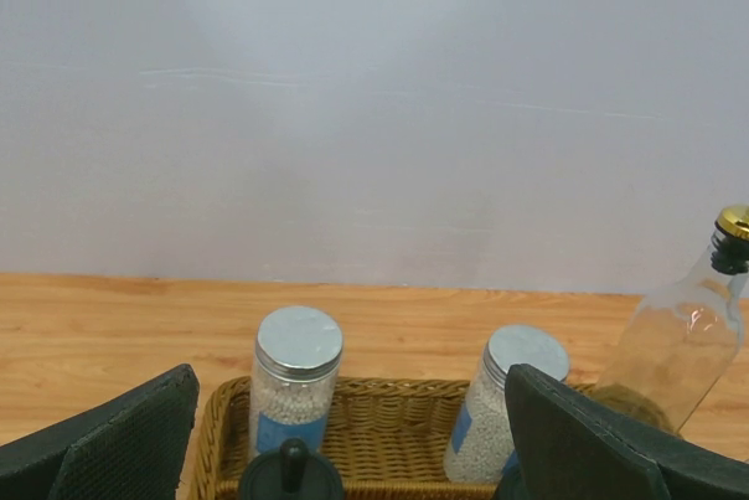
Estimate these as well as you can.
If we only count the gripper's forward direction, how far is the grey-lidded jar at pixel (298,338) from the fingertips? (in cm) Tell me briefly. I'd say 12.5 centimeters.
Which way should the end effector shift to line up with the gold-topped bottle at pixel (681,338), left or right? Tell me briefly. My answer: right.
side-to-side offset of the grey-lidded jar at pixel (298,338) from fingertips
(in cm) Tell me briefly. Roughly 4.0 centimeters left for the grey-lidded jar at pixel (298,338).
